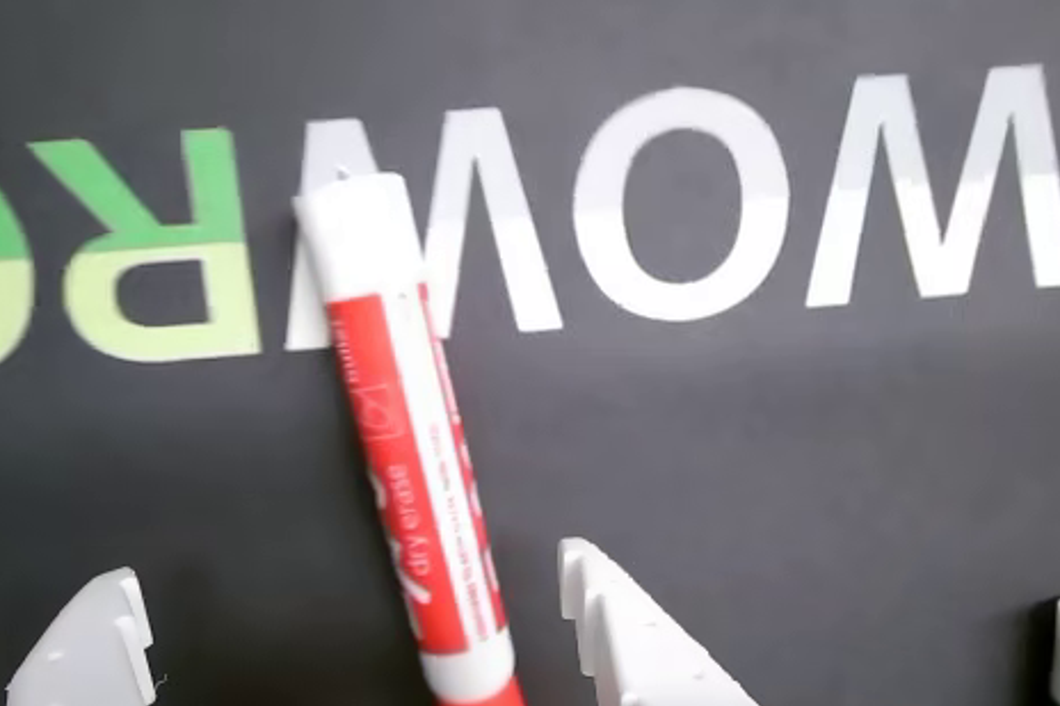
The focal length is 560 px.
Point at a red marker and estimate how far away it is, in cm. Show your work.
Pixel: (416, 485)
Opposite edges: (379, 511), (474, 488)
Size in pixels = sqrt((474 - 379)^2 + (511 - 488)^2) = 98 px
Physical size ≈ 1.8 cm
Distance from the camera = focal length * physical size / size in pixels = 560 * 1.8 / 98 = 10.3 cm
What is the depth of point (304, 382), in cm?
11.2
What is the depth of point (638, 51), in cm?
10.5
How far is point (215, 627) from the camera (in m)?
0.119
